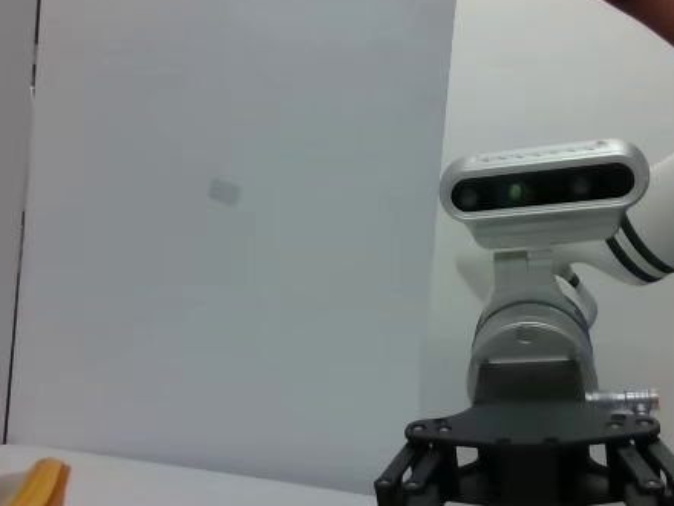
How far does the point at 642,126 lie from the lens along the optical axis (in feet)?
6.042

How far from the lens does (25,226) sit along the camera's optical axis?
968mm

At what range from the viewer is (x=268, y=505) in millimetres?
820

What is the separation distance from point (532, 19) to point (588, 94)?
0.183m

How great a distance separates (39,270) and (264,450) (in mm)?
301

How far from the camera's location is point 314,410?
3.032ft

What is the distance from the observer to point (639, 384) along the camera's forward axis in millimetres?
1890

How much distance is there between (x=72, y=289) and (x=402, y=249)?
34.4 centimetres

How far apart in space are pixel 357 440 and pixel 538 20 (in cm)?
119.8

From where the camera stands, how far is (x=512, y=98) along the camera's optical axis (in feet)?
6.132

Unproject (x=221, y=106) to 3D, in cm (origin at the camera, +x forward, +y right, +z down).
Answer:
(94.0, -11.7, -14.8)

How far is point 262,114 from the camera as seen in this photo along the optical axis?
93.5 cm

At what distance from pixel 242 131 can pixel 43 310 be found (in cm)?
28.2

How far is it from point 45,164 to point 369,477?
0.463 meters

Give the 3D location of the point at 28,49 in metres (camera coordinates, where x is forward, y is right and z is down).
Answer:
(0.954, -0.319, -0.210)

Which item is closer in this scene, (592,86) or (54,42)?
(54,42)

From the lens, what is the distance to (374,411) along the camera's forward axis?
3.009 ft

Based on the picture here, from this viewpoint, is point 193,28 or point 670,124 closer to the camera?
point 193,28

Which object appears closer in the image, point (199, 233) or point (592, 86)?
point (199, 233)

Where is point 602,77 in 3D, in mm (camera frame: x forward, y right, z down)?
(1849, 507, -337)

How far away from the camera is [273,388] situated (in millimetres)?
930
